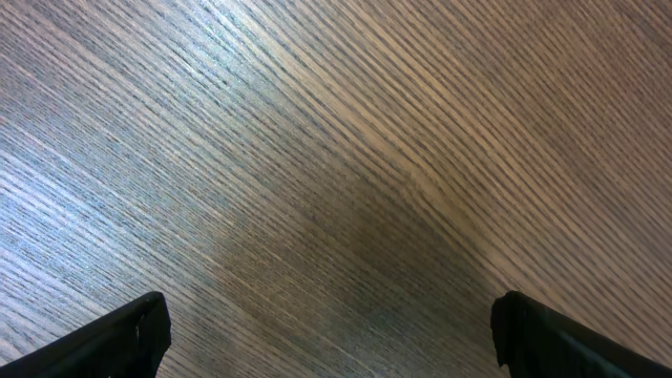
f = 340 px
the point at (638, 329) depth estimate (centimeters): 13.6
Distance (the point at (291, 344), the point at (401, 361)) (centimeters): 4.2
the point at (563, 149) distance from viewpoint (centimeters): 12.5
the point at (296, 83) depth value (centimeters): 11.5
estimated depth of the point at (401, 361) (centimeters): 12.9
direct distance the point at (90, 166)–the point at (296, 83) (centimeters): 7.4
the point at (531, 77) to the point at (563, 149) dist (centimeters): 2.9
the point at (90, 166) camera range (centimeters): 11.3
